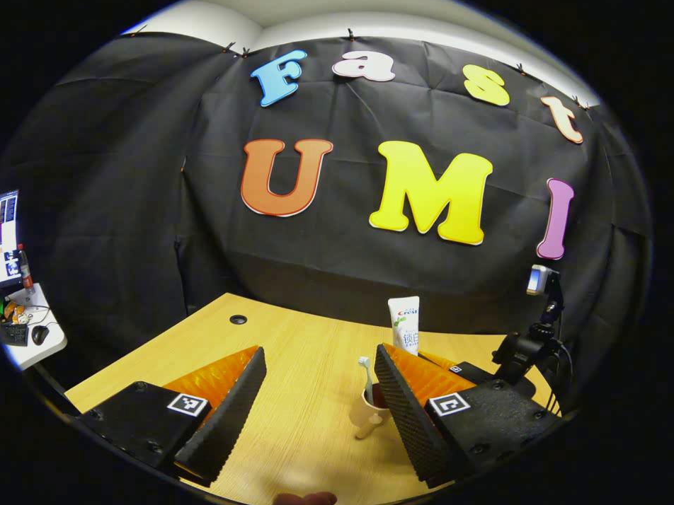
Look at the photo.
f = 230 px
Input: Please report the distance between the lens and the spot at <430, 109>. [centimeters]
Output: 50.9 centimeters.
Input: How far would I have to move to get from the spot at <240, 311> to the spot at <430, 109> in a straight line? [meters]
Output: 0.888 meters.
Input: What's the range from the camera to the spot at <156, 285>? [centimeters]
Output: 54.9 centimeters.
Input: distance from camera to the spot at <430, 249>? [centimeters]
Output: 57.4 centimeters.
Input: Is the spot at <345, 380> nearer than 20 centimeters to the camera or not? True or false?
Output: False.
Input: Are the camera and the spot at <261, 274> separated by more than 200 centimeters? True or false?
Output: False.
